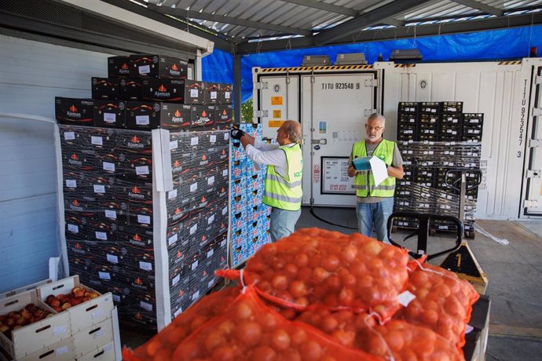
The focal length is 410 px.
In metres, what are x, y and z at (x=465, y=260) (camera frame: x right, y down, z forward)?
(2.26, 0.93, 4.71)

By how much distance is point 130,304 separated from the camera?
4141 millimetres

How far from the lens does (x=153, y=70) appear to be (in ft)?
13.2

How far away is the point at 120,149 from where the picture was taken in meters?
3.85

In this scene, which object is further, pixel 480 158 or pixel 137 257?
pixel 480 158

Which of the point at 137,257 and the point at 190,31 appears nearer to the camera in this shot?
the point at 137,257

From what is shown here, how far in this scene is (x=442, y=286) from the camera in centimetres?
193

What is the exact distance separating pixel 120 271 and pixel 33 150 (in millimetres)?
1546

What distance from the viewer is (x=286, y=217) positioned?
15.7 ft

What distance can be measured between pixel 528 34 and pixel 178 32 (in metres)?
6.80

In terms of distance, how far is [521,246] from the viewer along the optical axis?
7.02m

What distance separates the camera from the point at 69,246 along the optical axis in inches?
170

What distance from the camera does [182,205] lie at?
4.11 m

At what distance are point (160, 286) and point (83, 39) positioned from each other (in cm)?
283

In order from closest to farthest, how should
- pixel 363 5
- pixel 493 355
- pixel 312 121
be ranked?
pixel 493 355, pixel 363 5, pixel 312 121

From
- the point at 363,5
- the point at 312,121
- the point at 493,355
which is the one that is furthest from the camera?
the point at 312,121

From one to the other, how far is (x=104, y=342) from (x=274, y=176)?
7.89 feet

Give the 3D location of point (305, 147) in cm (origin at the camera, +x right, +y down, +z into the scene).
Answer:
(79, -76, 921)

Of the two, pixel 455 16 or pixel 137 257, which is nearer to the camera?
pixel 137 257

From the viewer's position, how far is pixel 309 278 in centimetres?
178

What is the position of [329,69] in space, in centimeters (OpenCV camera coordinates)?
(126, -240, 877)

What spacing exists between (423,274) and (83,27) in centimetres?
422

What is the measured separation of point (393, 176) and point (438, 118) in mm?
3298
